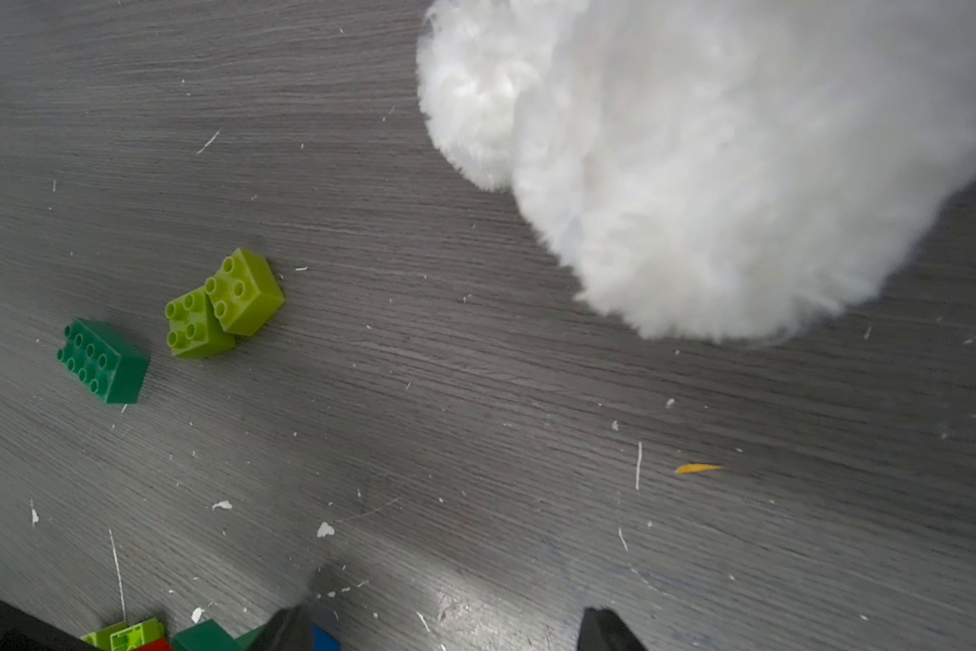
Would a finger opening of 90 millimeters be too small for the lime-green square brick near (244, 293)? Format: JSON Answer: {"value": false}
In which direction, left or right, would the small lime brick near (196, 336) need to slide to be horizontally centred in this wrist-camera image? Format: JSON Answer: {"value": "right"}
